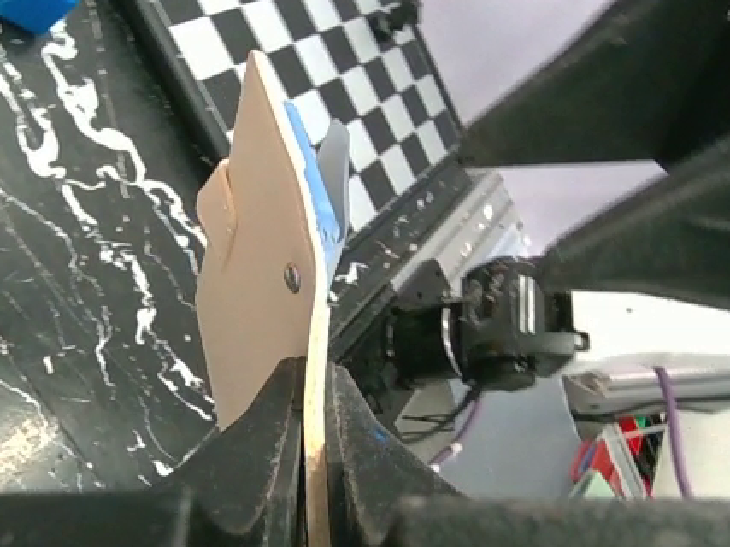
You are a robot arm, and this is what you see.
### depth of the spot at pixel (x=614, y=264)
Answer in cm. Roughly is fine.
17 cm

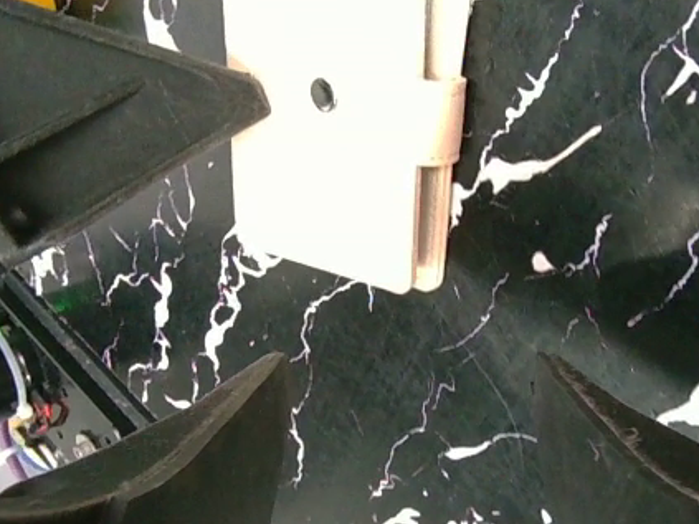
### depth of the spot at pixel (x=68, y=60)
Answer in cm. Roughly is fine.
17 cm

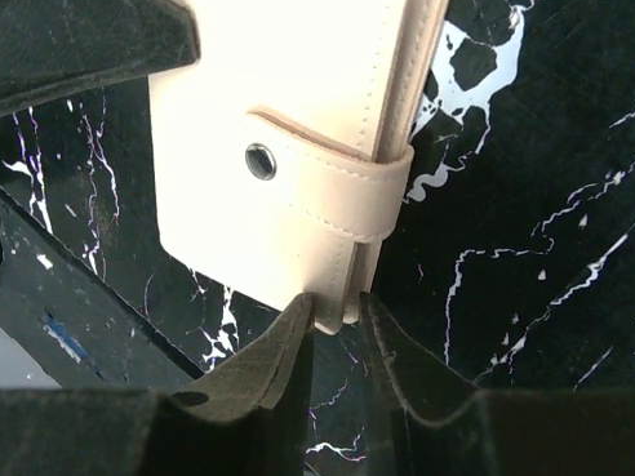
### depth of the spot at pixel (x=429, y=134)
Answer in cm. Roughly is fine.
12 cm

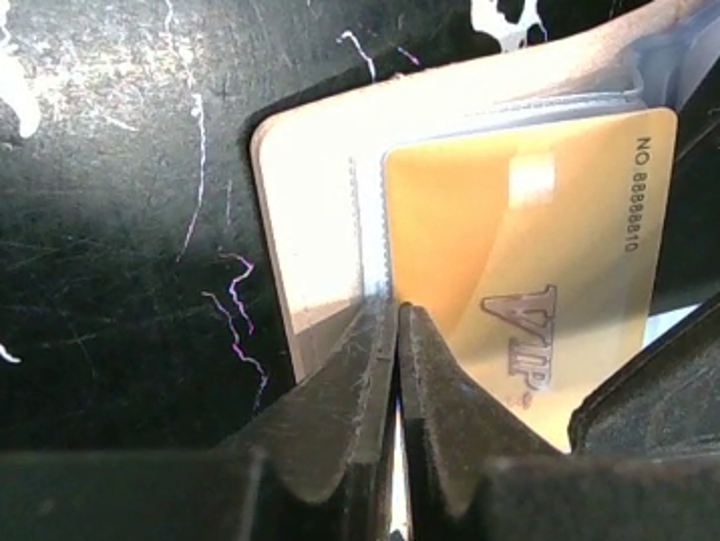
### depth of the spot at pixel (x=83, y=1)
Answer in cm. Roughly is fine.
10 cm

